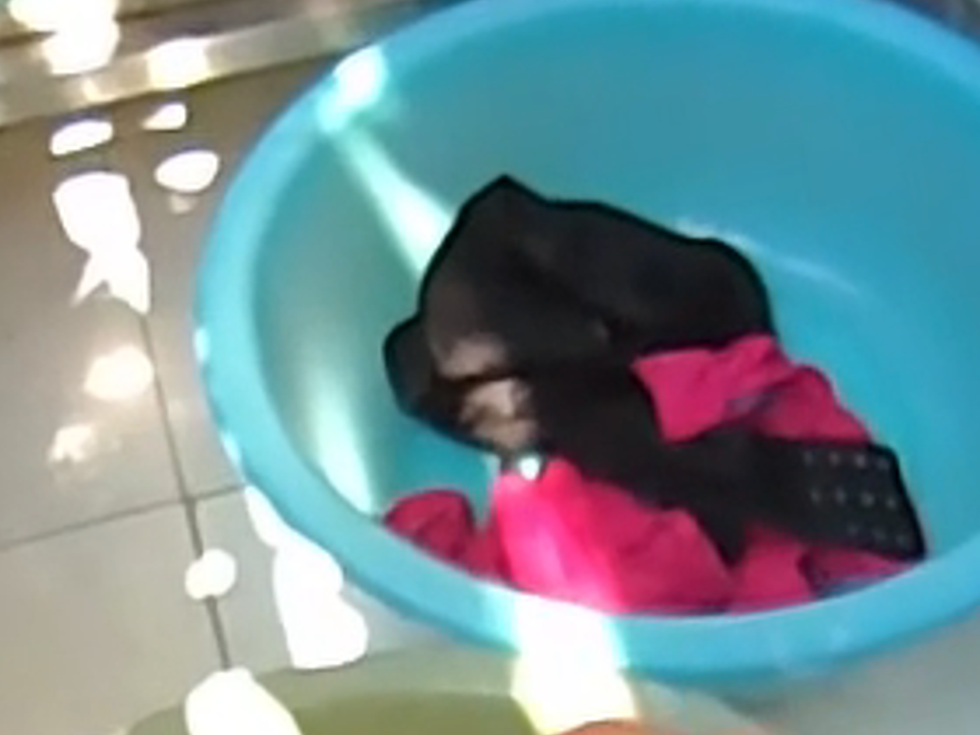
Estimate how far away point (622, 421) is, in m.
0.84
